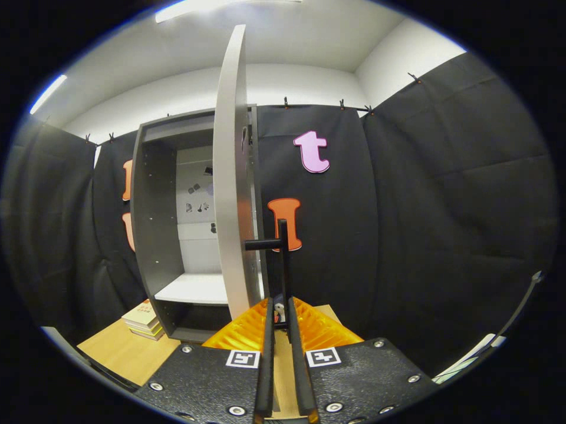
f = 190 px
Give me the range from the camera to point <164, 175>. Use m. approximately 0.599 metres
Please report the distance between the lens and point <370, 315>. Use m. approximately 0.919 metres
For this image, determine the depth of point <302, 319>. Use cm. approximately 10.1 centimetres
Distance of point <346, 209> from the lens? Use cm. approximately 95.2 centimetres
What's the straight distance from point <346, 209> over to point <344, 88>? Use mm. approximately 1043 millimetres
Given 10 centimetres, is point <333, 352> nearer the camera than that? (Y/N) Y
